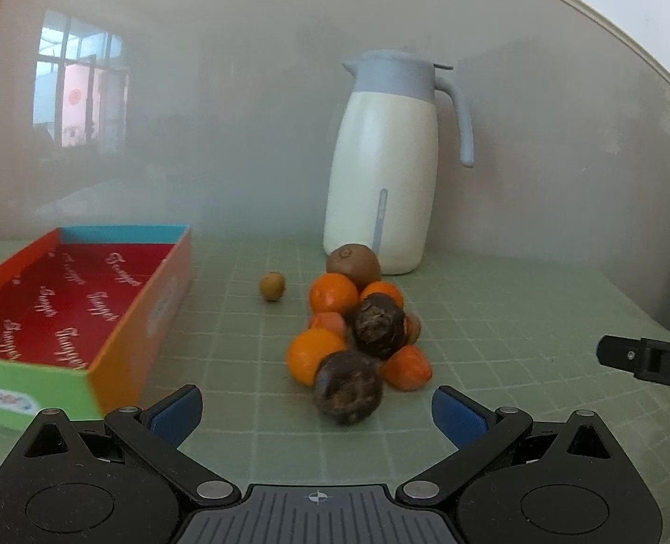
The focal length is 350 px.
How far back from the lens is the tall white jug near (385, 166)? Depth: 0.365 m.
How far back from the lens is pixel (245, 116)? Depth: 0.441 m.
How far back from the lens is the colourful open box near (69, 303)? Depth: 0.263 m.
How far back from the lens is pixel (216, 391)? Depth: 0.203 m.
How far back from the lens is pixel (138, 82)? Depth: 0.398 m.
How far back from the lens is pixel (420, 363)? Depth: 0.227 m.
